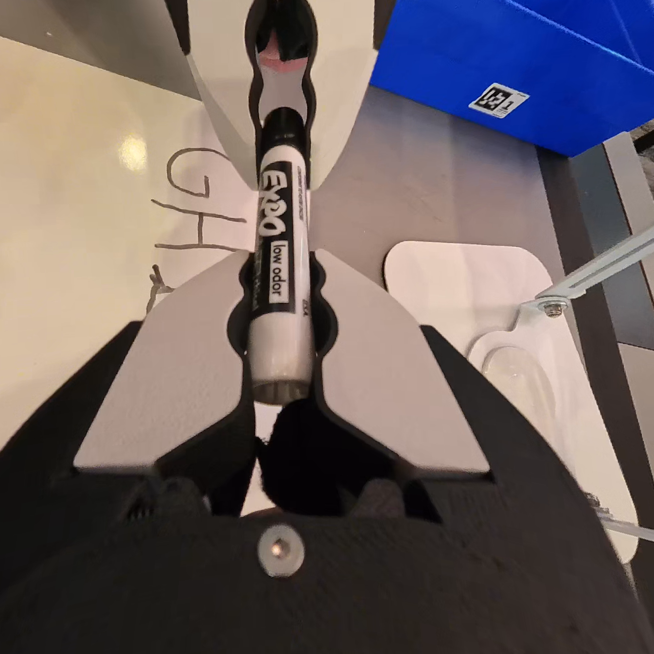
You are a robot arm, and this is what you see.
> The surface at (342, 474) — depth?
Around 7.7 centimetres.
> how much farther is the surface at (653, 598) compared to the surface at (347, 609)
The gap is 26.5 centimetres.
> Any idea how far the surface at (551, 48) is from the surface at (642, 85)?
9.7 centimetres or so.
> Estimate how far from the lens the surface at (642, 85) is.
Looks like 32.9 centimetres.
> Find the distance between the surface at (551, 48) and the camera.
Somewhere near 28.9 centimetres.
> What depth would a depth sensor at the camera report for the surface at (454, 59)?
The surface at (454, 59) sits about 29.7 centimetres away.
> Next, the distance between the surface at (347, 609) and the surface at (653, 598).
Just about 36.5 centimetres.
